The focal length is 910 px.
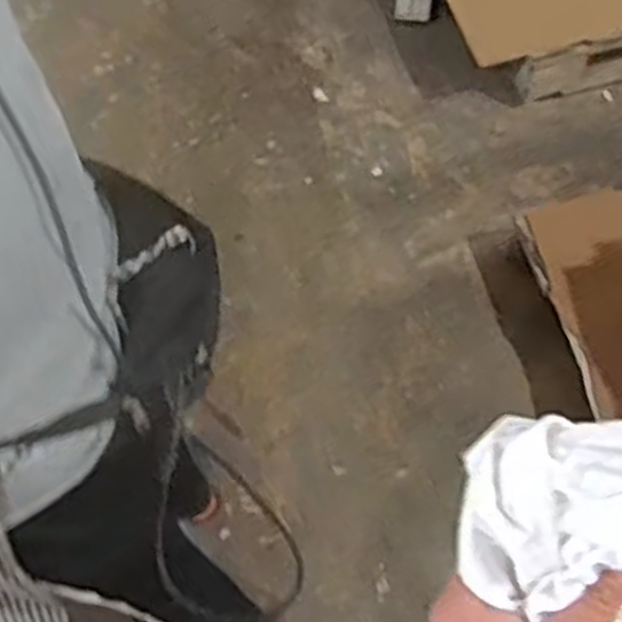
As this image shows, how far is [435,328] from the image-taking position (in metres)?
1.76

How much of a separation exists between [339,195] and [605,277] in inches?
22.87

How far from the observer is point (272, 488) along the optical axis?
61.23 inches

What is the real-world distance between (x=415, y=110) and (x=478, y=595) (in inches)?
69.92

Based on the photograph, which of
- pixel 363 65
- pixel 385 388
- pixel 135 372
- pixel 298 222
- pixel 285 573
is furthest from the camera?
pixel 363 65

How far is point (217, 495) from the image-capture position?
1.46m

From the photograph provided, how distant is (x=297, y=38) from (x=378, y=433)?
1005 mm

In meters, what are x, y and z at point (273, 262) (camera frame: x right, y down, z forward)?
(-0.075, -0.093, 1.836)

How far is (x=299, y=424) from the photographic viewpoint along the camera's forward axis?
161.1 centimetres

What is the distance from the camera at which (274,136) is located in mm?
1964

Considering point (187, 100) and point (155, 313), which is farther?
point (187, 100)

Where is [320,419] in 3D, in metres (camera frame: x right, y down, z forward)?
(0.017, 0.197, 1.621)

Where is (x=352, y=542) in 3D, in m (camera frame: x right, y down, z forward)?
(0.071, 0.399, 1.531)

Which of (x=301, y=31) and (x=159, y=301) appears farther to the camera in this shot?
(x=301, y=31)

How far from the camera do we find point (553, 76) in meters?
2.02

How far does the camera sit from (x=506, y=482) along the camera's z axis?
34.3 cm

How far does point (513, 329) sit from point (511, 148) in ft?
1.61

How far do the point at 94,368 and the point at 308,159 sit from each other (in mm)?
1315

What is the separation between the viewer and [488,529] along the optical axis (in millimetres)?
344

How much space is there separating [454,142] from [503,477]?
1720 mm

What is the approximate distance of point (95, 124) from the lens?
6.553 feet

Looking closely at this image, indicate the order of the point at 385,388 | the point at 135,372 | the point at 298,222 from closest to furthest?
the point at 135,372 → the point at 385,388 → the point at 298,222

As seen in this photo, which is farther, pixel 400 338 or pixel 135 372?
pixel 400 338
